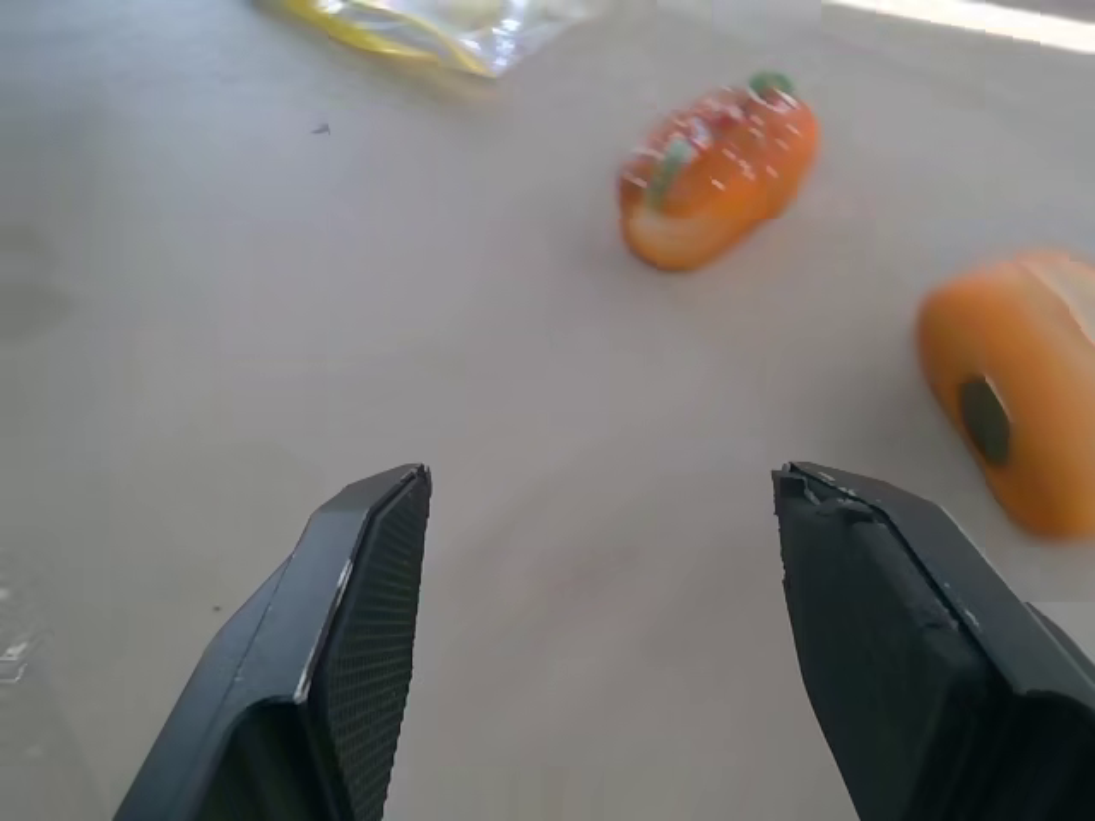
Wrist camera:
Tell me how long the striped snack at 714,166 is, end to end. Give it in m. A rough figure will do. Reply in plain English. The real-world length of the striped snack at 714,166 comes to approximately 0.07 m.
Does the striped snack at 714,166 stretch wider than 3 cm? Yep.
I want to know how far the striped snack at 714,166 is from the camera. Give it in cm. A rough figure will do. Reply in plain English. Seen from the camera, the striped snack at 714,166 lies at a depth of 20 cm.
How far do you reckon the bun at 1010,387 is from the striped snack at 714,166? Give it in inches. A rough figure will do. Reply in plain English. The straight-line distance between the bun at 1010,387 and the striped snack at 714,166 is 4 in.
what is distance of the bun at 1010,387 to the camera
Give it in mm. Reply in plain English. The range from the camera to the bun at 1010,387 is 154 mm.
